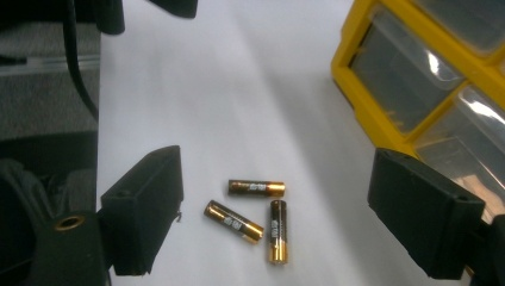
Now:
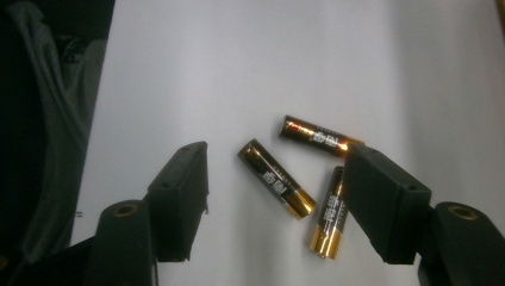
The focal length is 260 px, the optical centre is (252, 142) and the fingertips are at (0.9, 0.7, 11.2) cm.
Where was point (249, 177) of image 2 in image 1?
[213, 226]
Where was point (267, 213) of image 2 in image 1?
[230, 247]
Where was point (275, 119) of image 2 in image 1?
[223, 185]
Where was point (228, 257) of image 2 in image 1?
out of view
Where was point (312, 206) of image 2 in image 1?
[262, 231]
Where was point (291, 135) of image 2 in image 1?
[235, 191]
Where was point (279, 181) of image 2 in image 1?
[235, 221]
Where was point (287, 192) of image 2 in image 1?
[242, 226]
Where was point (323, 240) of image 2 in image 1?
[275, 250]
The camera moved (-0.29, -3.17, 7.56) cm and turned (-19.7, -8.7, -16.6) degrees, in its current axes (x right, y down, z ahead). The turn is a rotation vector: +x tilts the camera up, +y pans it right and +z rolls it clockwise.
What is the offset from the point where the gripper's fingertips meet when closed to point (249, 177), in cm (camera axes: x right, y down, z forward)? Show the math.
Same point in image 1: (213, 226)
Lens distortion: small
With the camera's turn undone = (213, 226) rotated by (19.7, 8.7, 16.6) degrees = (245, 126)
Parallax in y = 126 - 177 = -51 px
Pixels from centre = 126 - 142 = -16 px
Depth = (focal length * move down - pixels from centre * move ahead) / parallax = (260 * (-3.17) - (-16) * 7.56) / (-51) = (-824.2 - (-120.96)) / (-51) = -703.24 / (-51) = 13.8 cm
Right of the camera = (x - centre x) * depth / focal length = (249 - 252) * 13.8 / 260 = -0.2 cm
Down from the camera = (y - centre y) * depth / focal length = (177 - 142) * 13.8 / 260 = 1.9 cm
From the fingertips = (right, down, depth) - fingertips = (-0.2, 1.9, 13.8) - (0.9, 0.7, 11.2) = (-1.1, 1.2, 2.6) cm
Between the fingers? no
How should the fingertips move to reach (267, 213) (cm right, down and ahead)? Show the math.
Same point in image 1: (230, 247)
Lens distortion: small
With the camera's turn undone = (230, 247) rotated by (19.7, 8.7, 16.6) degrees = (255, 149)
Parallax in y = 149 - 213 = -64 px
Pixels from centre = 149 - 142 = 7 px
Depth = (focal length * move down - pixels from centre * move ahead) / parallax = (260 * (-3.17) - 7 * 7.56) / (-64) = (-824.2 - 52.92) / (-64) = -877.12 / (-64) = 13.7 cm
Right of the camera = (x - centre x) * depth / focal length = (267 - 252) * 13.7 / 260 = 0.8 cm
Down from the camera = (y - centre y) * depth / focal length = (213 - 142) * 13.7 / 260 = 3.7 cm
From the fingertips = (right, down, depth) - fingertips = (0.8, 3.7, 13.7) - (0.9, 0.7, 11.2) = (-0.1, 3.0, 2.5) cm
Between the fingers? no
